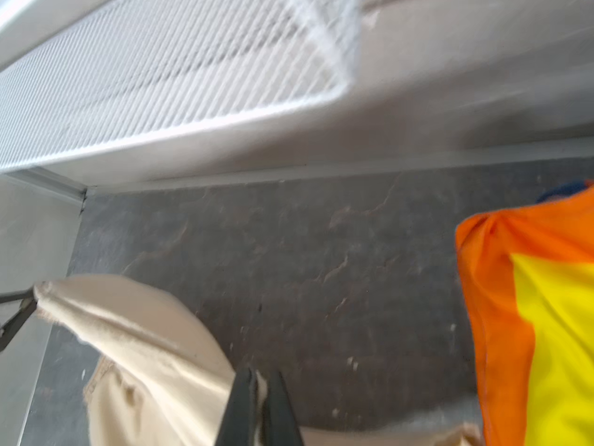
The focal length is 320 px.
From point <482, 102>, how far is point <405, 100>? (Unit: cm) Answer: 5.9 centimeters
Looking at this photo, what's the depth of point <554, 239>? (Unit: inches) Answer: 8.1 inches
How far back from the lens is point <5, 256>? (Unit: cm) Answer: 61.2 centimeters
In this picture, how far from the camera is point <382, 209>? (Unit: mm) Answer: 398 millimeters
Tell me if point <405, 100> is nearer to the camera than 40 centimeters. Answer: yes
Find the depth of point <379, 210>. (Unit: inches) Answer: 15.7 inches
